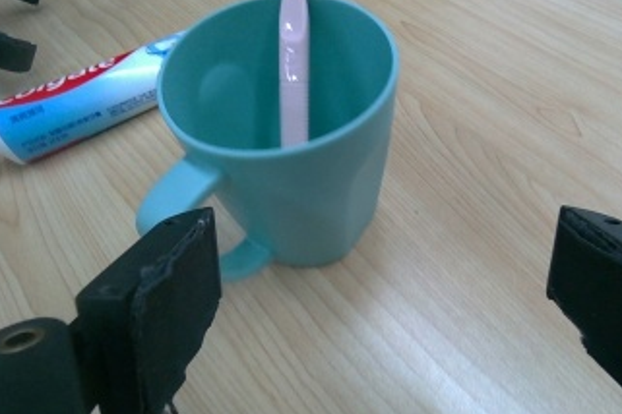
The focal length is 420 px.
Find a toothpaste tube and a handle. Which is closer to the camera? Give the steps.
Toothpaste tube: at (53, 115), depth: about 24.8 cm
Handle: at (190, 180), depth: about 13.6 cm
Comparison: 13.6 < 24.8
Closer to the camera: handle
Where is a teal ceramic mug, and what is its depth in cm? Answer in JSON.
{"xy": [299, 190], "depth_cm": 14.7}
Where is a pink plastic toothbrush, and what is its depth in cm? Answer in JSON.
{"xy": [293, 2], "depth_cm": 16.7}
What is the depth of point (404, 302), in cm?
20.4
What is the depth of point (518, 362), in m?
0.186
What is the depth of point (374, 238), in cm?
22.3
